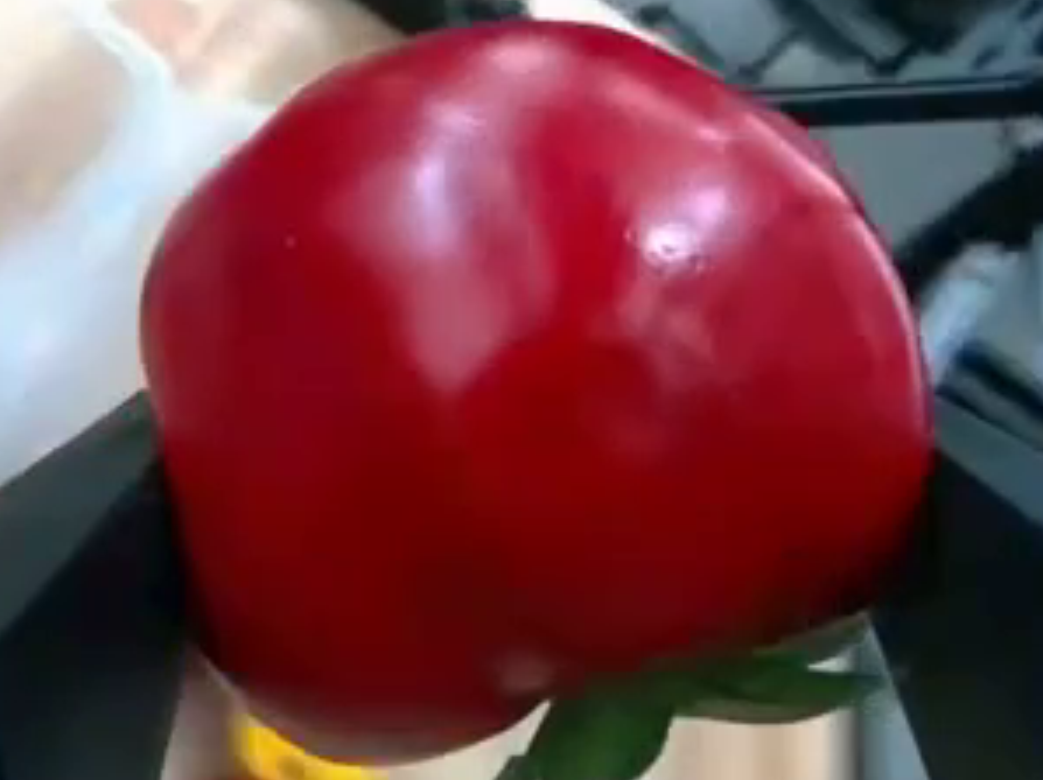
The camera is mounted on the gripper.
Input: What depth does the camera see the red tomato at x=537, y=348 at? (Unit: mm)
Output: Around 76mm.
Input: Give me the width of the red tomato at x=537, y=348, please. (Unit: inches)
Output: About 2.2in, judging by the image.
